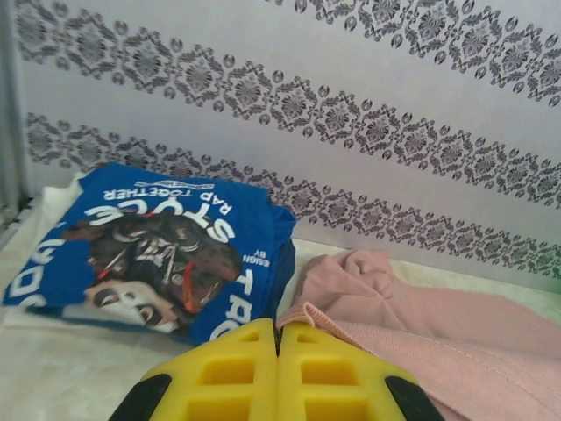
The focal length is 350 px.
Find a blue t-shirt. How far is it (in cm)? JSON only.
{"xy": [189, 256], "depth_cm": 34.9}
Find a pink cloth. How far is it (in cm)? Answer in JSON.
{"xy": [472, 359], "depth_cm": 32.4}
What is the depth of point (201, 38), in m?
0.38
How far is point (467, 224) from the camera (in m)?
0.56
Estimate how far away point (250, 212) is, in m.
0.41
